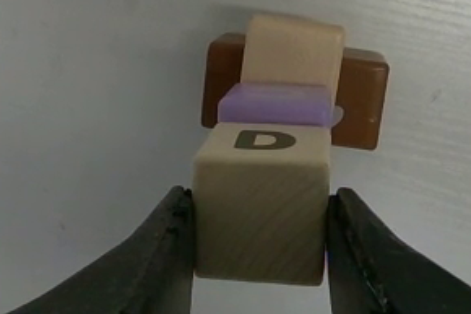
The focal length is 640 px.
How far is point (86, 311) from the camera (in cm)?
7.9
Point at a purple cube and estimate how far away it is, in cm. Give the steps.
Location: (252, 103)
Edges: (220, 101), (332, 106)
Apparent span = √((332 − 220)² + (106 − 101)²) = 112 px
True span ≈ 2.9 cm
Distance from the camera = focal length × true span / apparent span = 640 × 2.9 / 112 = 16.6 cm
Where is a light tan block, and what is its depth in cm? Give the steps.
Location: (259, 176)
Edges: (193, 197), (326, 207)
Apparent span = √((326 − 193)² + (207 − 197)²) = 133 px
True span ≈ 2.9 cm
Distance from the camera = focal length × true span / apparent span = 640 × 2.9 / 133 = 14.0 cm
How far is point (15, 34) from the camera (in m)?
0.246
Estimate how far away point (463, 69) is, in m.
0.232
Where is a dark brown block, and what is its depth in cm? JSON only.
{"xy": [364, 70], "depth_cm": 20.6}
